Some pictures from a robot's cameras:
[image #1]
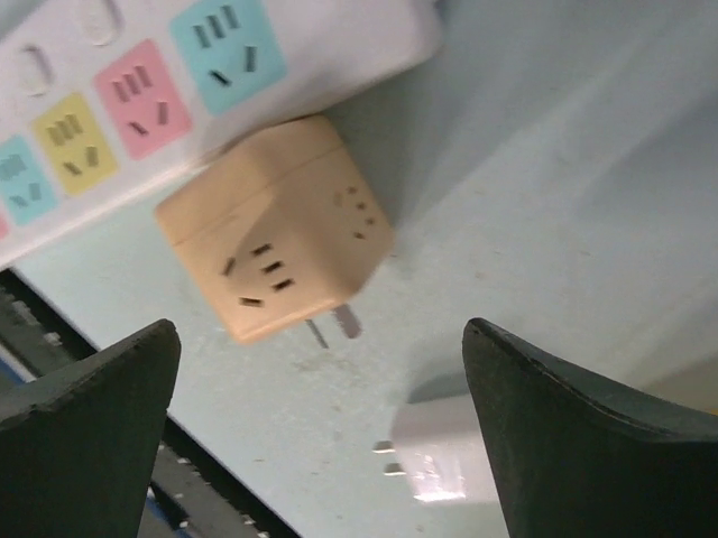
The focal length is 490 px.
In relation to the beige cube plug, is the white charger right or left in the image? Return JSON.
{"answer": "right"}
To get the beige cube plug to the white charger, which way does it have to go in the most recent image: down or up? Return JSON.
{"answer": "down"}
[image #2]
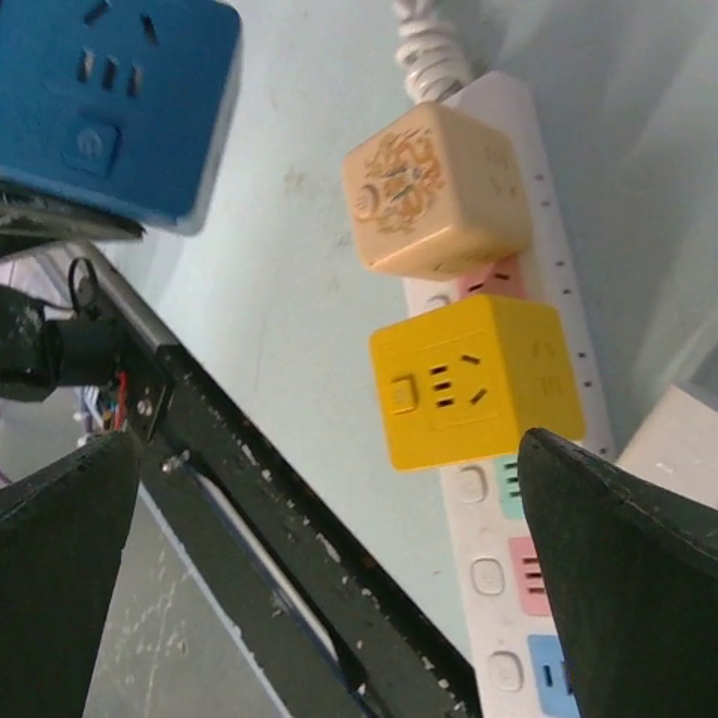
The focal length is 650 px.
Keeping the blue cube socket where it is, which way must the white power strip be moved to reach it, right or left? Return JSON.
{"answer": "left"}
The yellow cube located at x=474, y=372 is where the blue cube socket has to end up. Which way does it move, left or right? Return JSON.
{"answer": "right"}
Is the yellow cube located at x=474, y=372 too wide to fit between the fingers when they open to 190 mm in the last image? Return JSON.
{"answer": false}
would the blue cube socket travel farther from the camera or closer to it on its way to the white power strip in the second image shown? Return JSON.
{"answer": "farther"}
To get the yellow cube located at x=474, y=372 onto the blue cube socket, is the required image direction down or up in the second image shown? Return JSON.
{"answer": "up"}
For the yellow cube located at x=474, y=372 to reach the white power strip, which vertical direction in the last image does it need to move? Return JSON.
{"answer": "down"}
